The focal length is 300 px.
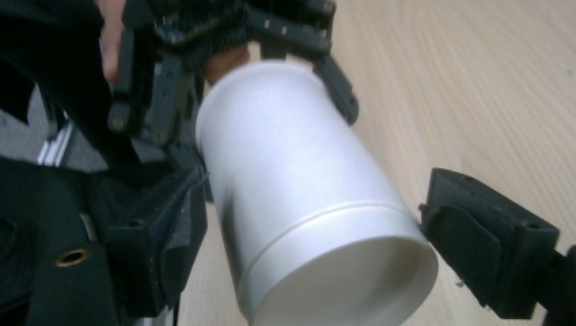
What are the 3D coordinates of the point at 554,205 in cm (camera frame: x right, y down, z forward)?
(21.5, 3.5, 23.6)

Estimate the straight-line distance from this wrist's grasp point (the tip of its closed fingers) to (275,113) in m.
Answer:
0.033

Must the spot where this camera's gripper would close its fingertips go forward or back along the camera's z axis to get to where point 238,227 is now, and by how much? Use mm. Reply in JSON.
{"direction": "back", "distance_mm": 27}

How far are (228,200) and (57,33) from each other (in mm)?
292

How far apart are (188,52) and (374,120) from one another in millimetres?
185

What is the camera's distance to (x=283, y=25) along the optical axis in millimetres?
161

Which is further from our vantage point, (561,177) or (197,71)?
(561,177)

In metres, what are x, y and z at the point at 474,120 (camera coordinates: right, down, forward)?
(0.177, -0.040, 0.277)

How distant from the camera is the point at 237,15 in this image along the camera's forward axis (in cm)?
15.8

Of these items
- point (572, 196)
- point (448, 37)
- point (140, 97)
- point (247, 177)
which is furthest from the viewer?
point (448, 37)

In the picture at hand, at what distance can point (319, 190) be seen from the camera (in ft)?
0.258

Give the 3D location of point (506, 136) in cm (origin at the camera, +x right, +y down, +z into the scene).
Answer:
(20.0, -2.4, 26.8)

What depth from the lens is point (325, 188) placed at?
0.261 ft

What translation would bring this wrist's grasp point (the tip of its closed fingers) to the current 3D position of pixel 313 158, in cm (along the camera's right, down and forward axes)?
(-0.1, -0.8, -2.5)

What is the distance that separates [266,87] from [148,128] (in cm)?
6.7

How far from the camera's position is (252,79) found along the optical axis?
0.142 metres

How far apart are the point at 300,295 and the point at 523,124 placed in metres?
0.302

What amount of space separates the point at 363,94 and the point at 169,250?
10.55 inches

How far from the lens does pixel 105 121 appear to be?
0.395 meters

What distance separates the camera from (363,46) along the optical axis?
32.9 cm

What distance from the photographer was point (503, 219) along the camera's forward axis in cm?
6.6

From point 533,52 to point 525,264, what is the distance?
1.179 feet

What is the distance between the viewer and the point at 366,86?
30.2 centimetres

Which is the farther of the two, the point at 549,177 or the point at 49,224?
the point at 49,224

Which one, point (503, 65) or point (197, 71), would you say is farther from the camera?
point (503, 65)

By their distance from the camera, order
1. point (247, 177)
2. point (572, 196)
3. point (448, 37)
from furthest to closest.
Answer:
point (448, 37) > point (572, 196) > point (247, 177)

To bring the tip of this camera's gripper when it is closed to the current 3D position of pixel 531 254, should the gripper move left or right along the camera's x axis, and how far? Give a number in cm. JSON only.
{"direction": "right", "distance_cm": 4.3}
